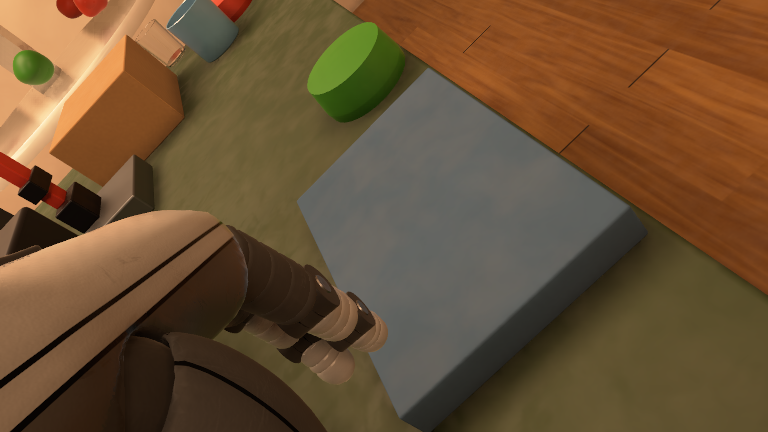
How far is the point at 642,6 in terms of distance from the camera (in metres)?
1.70

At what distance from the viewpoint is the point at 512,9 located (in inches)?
84.19

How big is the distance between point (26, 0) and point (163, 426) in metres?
3.13

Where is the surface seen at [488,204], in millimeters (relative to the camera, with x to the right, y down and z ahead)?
(70, -8, 397)

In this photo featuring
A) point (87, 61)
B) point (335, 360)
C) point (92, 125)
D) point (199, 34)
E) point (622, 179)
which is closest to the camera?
point (335, 360)

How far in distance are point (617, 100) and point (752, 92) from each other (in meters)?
0.32

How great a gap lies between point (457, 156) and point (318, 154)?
0.825ft

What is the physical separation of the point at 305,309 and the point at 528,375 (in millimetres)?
218

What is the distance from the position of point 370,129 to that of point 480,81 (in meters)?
1.55

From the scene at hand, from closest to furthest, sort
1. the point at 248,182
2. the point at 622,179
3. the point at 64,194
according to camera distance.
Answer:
the point at 248,182, the point at 64,194, the point at 622,179

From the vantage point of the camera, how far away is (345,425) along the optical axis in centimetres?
41.2

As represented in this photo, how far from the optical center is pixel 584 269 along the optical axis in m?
0.34

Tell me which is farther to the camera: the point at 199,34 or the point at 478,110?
the point at 199,34

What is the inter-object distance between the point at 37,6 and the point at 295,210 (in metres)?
2.65

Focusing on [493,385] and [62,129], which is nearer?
[493,385]

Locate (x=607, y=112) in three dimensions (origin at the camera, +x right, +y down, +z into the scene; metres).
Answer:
(0.592, -0.274, 1.561)

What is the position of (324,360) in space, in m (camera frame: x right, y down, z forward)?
(-0.021, 0.050, 0.204)

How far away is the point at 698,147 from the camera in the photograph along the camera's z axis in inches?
52.17

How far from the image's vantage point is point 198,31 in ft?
3.63

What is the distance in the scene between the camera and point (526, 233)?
1.187 ft

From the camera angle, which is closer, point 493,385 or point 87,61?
point 493,385

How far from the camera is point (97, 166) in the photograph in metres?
1.06

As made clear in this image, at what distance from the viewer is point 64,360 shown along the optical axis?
6.7cm
